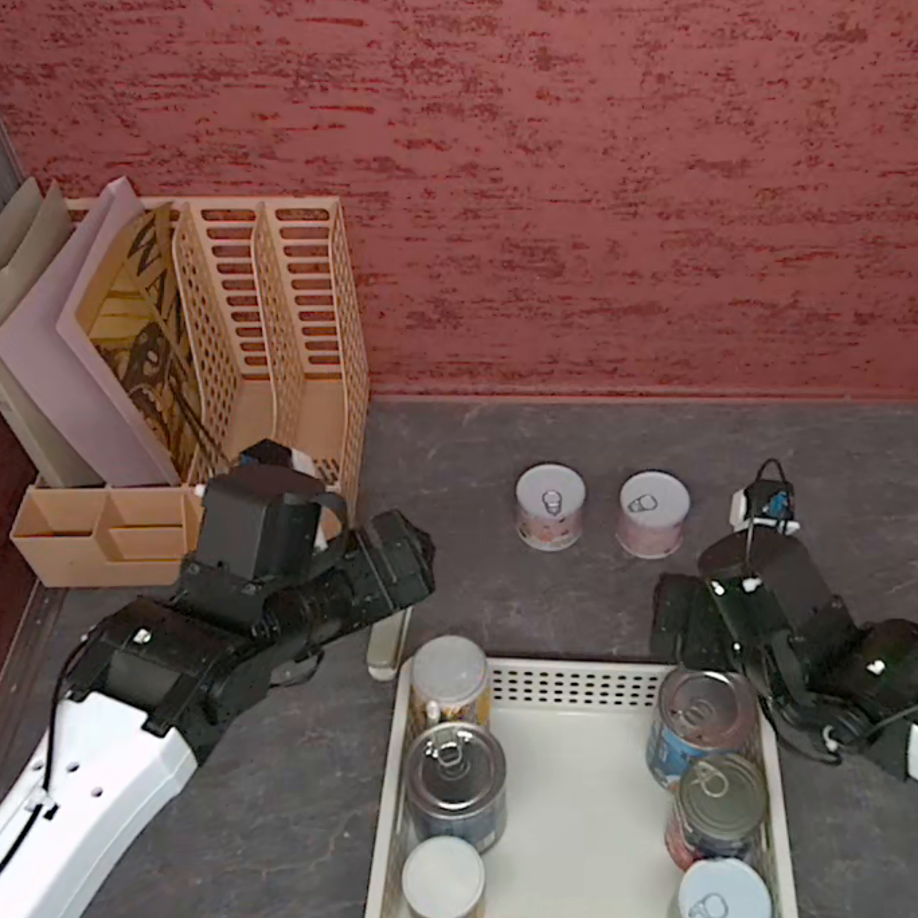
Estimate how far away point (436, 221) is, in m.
1.07
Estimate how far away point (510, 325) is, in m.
1.18
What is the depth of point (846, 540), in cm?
110.7
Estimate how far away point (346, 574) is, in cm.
66.8
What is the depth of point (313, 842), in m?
0.88
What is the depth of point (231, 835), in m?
0.88
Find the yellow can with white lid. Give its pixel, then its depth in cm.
(449, 674), 83.2 cm
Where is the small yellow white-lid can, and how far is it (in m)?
(442, 881), 0.789 m
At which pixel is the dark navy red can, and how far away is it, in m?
(722, 809), 0.801 m
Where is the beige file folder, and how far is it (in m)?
(49, 456), 0.991 m
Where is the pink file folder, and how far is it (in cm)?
(35, 344), 89.5 cm
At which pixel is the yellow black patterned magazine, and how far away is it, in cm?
(139, 311), 101.5 cm
